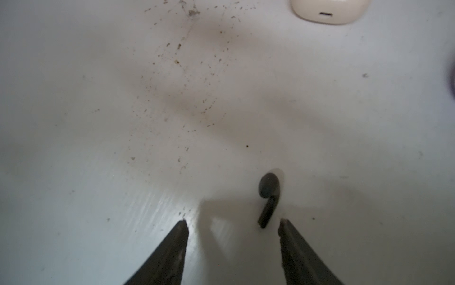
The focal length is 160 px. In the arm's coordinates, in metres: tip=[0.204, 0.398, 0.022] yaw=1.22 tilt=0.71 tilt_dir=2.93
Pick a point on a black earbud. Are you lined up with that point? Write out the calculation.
Black earbud: at (269, 195)
Spot straight below the gripper: (233, 223)
Error right in the picture ≈ 0.023 m
Error up in the picture ≈ 0.018 m
Picture right, in the arm's axes = (cos(yaw), sin(yaw)) = (cos(1.22), sin(1.22)) = (0.344, 0.939)
Picture up, in the arm's axes = (-sin(yaw), cos(yaw)) = (-0.939, 0.344)
Move = error right · picture right + error up · picture up = 0.023 · (0.344, 0.939) + 0.018 · (-0.939, 0.344) = (-0.009, 0.028) m
Goal = tip + move = (0.204, 0.398) + (-0.009, 0.028) = (0.195, 0.426) m
Distance to move = √((-0.009)² + 0.028²) = 0.029 m
Lined up (within 0.02 m)? 0.029 ≥ 0.02, so no
